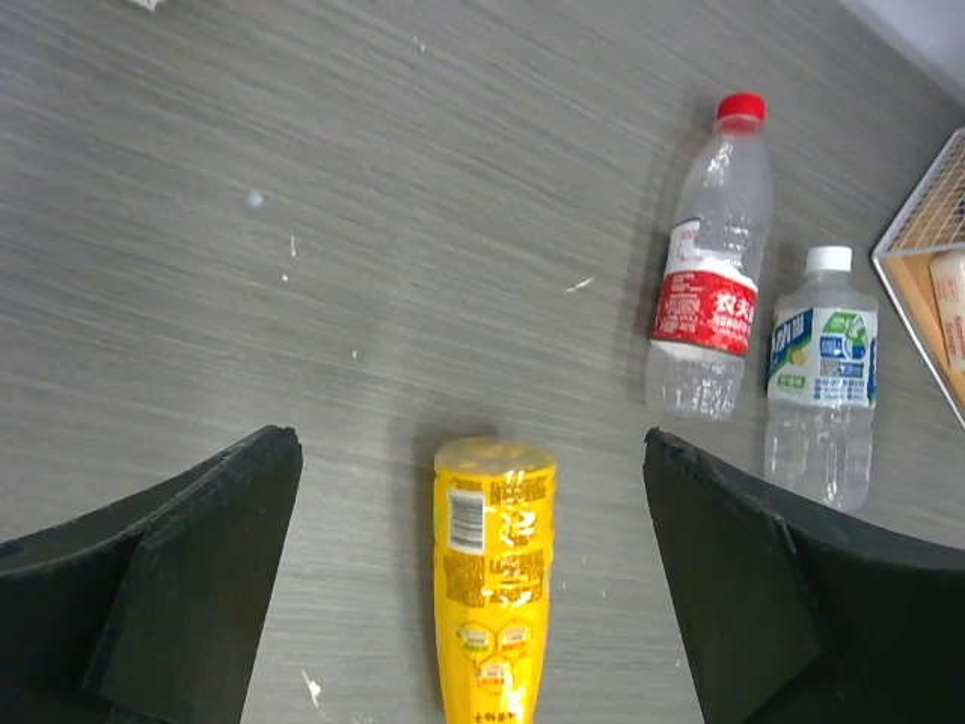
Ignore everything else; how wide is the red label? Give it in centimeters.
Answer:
5.8 cm.
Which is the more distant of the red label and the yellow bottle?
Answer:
The red label.
